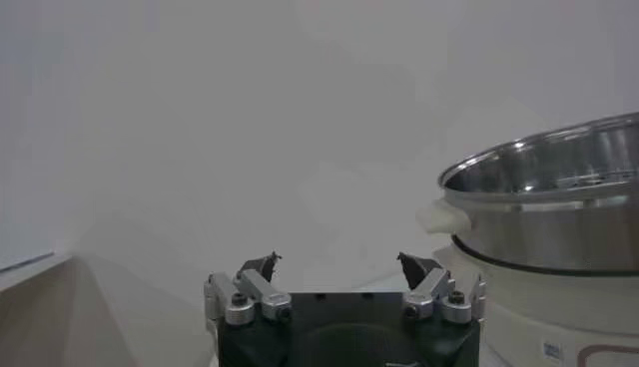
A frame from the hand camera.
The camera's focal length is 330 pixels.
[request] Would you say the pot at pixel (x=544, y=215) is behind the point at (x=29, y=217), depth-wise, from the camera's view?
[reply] No
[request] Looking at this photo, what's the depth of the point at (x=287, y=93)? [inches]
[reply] 23.7
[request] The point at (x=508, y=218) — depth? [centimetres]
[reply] 28.1
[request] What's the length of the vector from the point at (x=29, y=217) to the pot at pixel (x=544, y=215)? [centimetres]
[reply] 82.3
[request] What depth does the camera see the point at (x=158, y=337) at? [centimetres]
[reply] 68.4
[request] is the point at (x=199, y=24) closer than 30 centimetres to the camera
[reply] No
